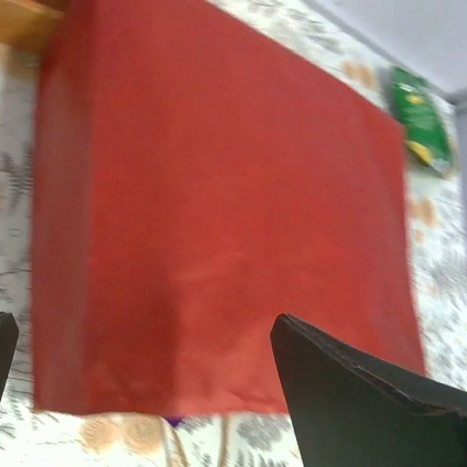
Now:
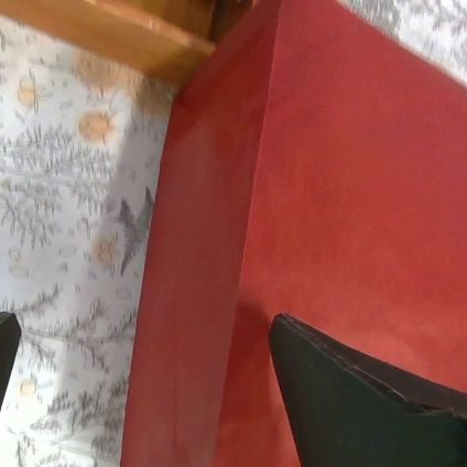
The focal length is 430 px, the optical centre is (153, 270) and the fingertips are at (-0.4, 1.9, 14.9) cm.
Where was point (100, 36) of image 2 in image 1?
out of view
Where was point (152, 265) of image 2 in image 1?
[38, 207]
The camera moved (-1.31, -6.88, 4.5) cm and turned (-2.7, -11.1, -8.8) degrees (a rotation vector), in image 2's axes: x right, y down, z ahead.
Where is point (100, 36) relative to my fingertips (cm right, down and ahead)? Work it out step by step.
Same point in image 1: out of view, so can't triangulate
Depth ≈ 25.8 cm
Right of the camera ≈ -3.2 cm
Down from the camera ≈ -14.2 cm
Offset = (right, down, depth) - fingertips = (-3.2, -14.2, 25.8) - (-0.4, 1.9, 14.9) = (-2.8, -16.1, 10.9) cm
Between the fingers? no
